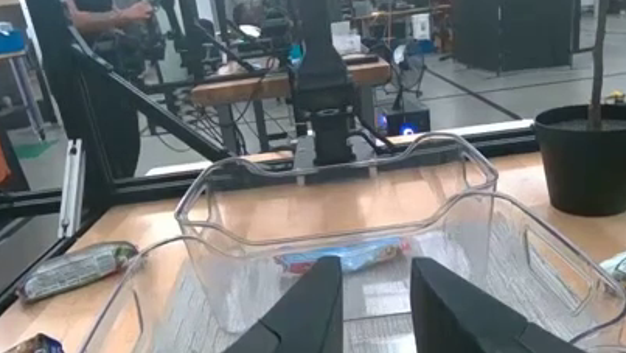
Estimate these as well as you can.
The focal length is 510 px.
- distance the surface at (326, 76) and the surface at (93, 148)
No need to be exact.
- 36 cm
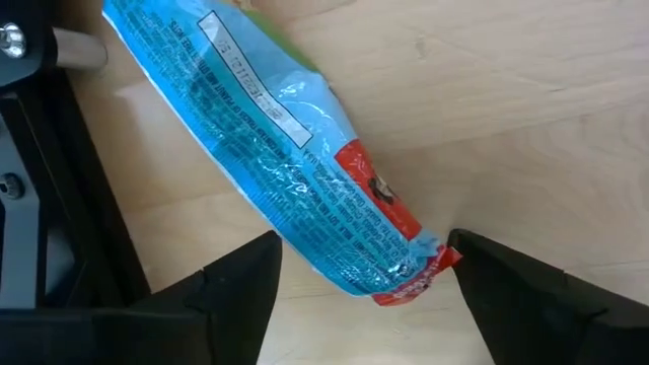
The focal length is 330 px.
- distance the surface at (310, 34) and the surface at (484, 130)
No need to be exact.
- 6 cm
